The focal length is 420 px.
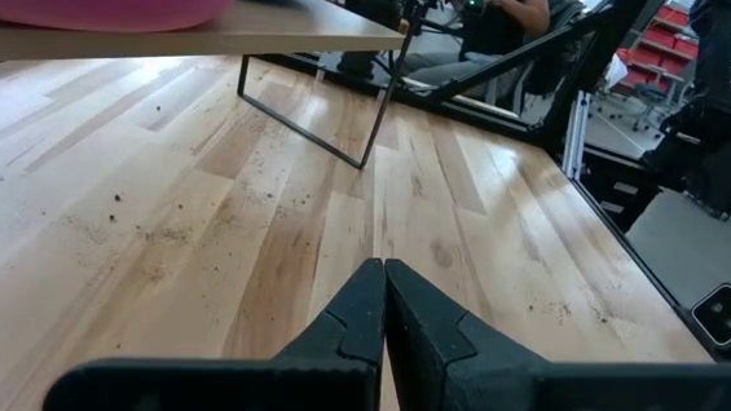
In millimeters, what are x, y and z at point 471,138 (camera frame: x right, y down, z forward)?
(169, -107, 677)

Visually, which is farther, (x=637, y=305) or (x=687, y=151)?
(x=687, y=151)

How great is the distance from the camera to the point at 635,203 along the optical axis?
79.8 cm

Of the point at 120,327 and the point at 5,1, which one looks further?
the point at 120,327

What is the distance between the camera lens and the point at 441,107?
0.727 meters

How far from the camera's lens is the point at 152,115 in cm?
42.6

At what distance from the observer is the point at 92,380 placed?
0.107 feet

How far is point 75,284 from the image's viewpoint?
23.7 cm

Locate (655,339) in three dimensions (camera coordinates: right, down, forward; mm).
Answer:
(256, 118, 377)

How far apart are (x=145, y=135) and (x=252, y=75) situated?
25.9cm

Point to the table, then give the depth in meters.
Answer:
(308,215), 0.369 meters

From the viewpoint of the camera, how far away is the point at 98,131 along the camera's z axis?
0.372 m

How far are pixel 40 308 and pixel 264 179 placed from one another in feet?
0.691

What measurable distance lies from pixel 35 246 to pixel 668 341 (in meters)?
0.501

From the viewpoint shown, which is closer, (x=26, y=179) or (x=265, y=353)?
(x=265, y=353)

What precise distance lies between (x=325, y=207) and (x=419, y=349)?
0.321 metres

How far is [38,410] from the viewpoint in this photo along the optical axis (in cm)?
17.9

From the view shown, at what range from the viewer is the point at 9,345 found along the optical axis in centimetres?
19.7
